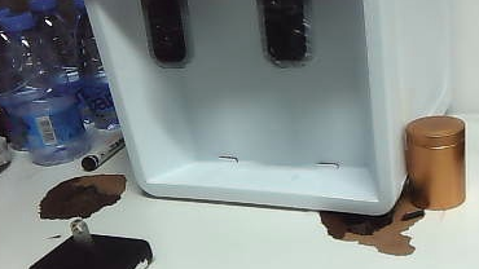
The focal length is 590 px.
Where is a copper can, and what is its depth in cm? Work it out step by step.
Location: (434, 136)
Edge pixels: (434, 116), (436, 208)
Size in the image = sqrt((436 - 434)^2 + (208 - 116)^2) = 92 px
Physical size: about 7.4 cm
Depth = focal length * physical size / size in the image = 590 * 7.4 / 92 = 47.5 cm
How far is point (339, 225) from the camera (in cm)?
46.7
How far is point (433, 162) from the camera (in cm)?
45.8
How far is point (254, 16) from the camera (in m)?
0.465
